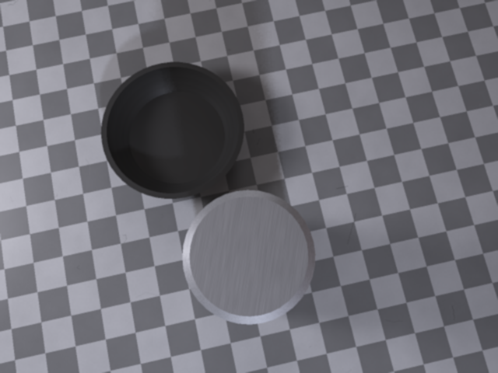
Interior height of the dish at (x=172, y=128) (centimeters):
2.1
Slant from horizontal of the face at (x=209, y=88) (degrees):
60
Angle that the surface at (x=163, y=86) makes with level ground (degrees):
55
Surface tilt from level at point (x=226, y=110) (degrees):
58
